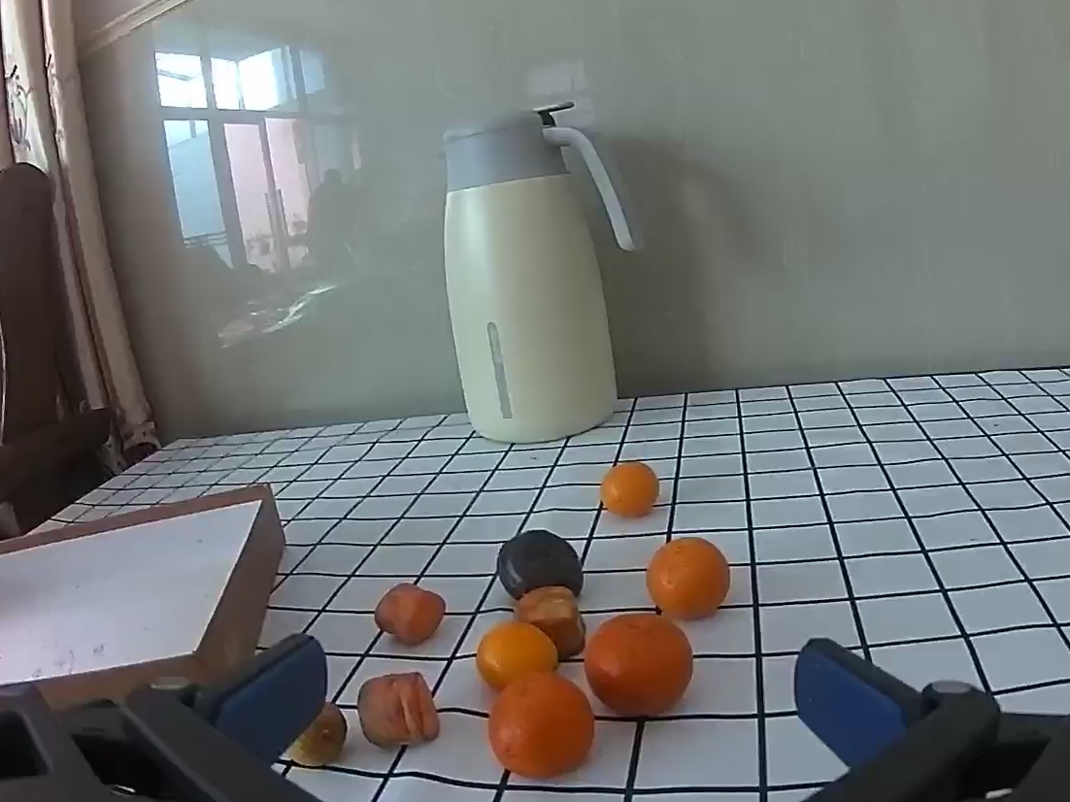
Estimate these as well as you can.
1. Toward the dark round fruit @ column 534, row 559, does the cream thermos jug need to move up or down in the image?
down
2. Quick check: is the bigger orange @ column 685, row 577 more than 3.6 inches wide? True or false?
false
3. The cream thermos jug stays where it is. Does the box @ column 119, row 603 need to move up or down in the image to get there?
up
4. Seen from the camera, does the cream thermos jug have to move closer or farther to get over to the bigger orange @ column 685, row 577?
closer
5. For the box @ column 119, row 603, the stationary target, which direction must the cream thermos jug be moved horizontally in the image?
left
